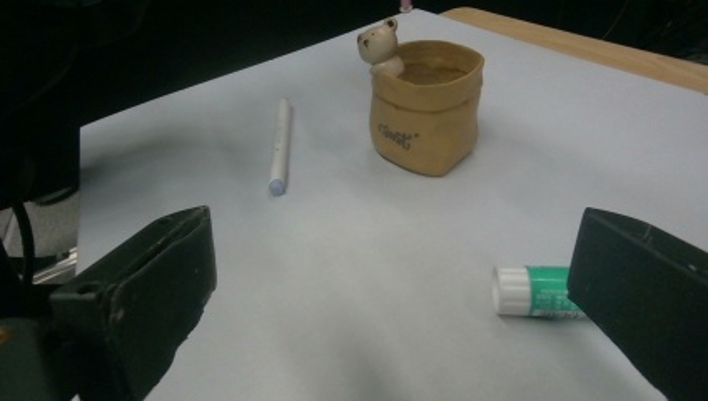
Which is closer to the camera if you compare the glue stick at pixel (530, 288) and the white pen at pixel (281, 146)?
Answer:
The glue stick
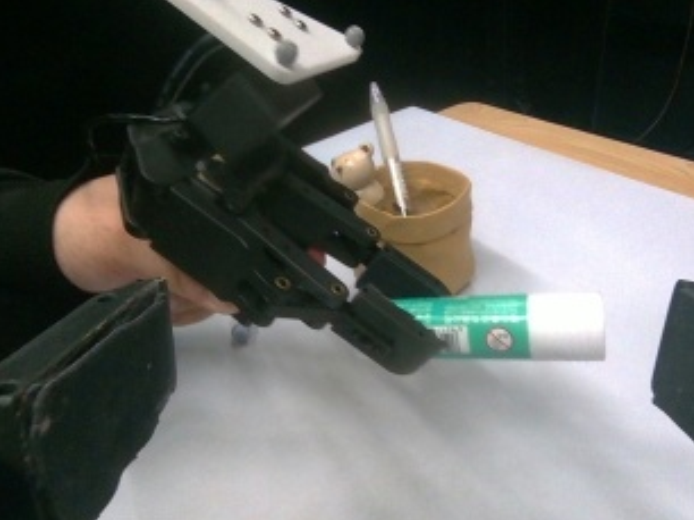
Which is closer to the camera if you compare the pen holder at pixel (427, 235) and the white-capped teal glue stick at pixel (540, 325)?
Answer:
The white-capped teal glue stick
